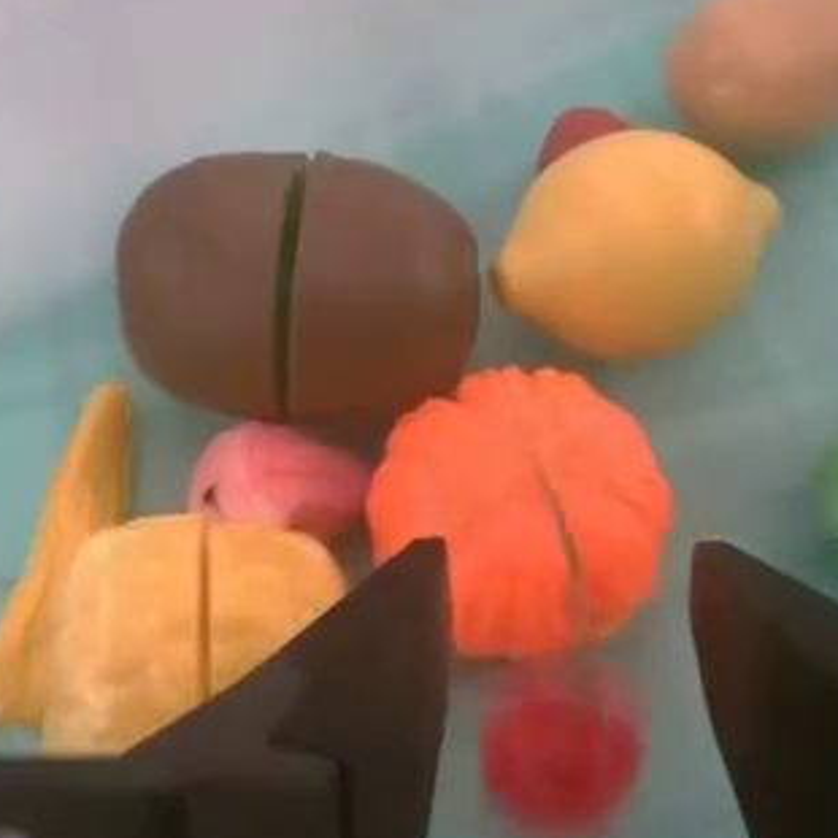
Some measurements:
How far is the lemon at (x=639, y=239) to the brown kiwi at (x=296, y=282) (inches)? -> Around 2.5 inches.
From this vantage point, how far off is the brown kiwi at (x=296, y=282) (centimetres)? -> Somewhere near 14.3 centimetres.
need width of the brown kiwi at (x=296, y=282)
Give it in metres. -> Somewhere near 0.064 metres.
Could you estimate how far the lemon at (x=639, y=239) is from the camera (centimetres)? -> It's 16.0 centimetres away.
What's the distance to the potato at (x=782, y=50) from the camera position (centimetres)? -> Approximately 18.2 centimetres.
